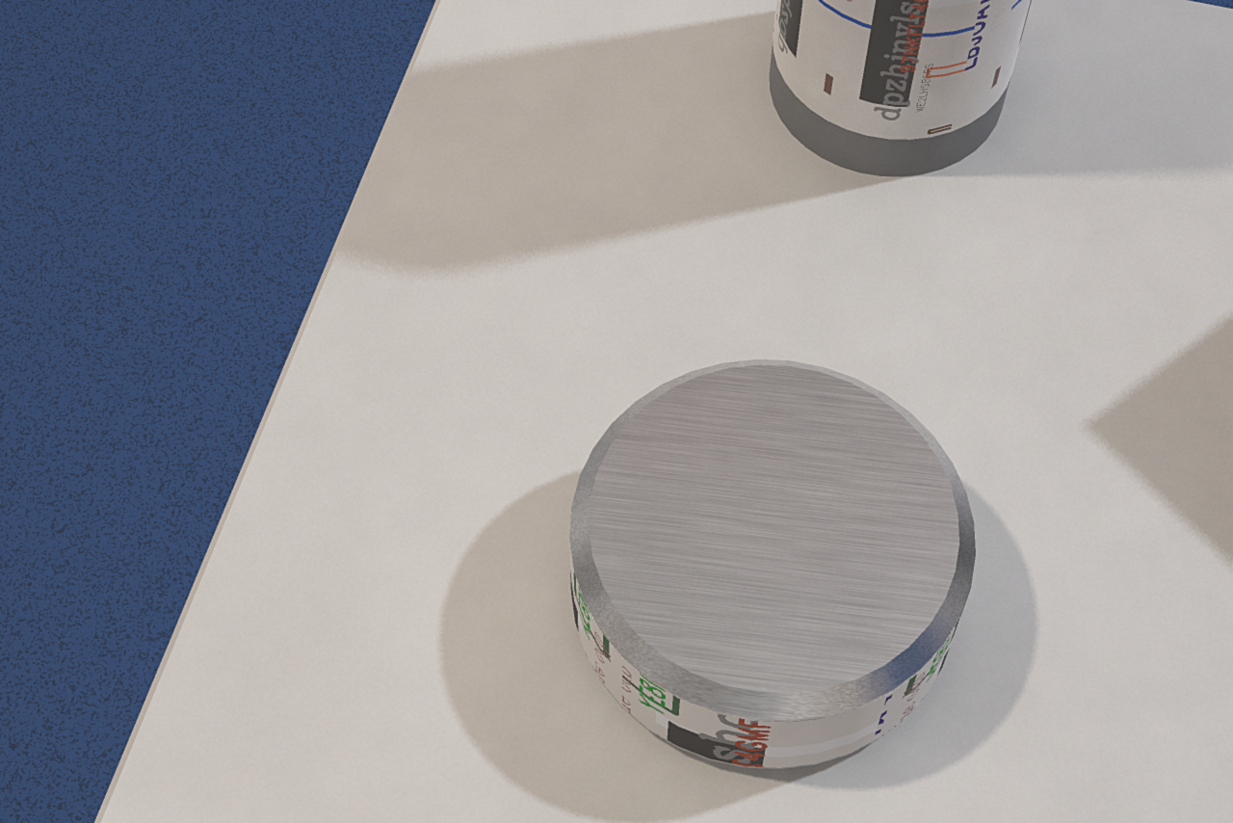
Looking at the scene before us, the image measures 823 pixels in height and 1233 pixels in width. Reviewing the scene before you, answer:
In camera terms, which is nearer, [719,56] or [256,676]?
[256,676]

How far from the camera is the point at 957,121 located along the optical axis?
1.580ft

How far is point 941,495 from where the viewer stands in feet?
1.34

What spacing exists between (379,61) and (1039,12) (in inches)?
45.99

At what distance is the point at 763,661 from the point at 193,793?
0.408 feet

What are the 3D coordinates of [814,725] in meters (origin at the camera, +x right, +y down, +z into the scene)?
(0.040, 0.063, 0.390)

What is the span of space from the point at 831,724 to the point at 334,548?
12.2 centimetres

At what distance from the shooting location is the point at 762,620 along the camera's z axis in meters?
0.39

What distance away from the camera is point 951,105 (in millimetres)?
475

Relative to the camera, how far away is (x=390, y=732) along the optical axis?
417 millimetres

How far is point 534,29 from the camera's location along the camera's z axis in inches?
20.51

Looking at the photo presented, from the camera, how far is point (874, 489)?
0.41 metres

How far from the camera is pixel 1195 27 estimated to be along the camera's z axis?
0.52 m

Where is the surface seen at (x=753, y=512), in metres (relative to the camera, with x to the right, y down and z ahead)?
(0.029, 0.021, 0.405)

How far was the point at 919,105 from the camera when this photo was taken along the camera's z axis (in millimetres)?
472

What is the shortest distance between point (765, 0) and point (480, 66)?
0.08 m

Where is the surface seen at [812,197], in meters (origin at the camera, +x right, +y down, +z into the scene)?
(0.050, -0.054, 0.492)

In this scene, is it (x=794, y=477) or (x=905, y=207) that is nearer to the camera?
(x=794, y=477)

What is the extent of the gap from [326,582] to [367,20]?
1286 millimetres

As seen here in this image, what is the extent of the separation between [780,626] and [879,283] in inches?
4.67
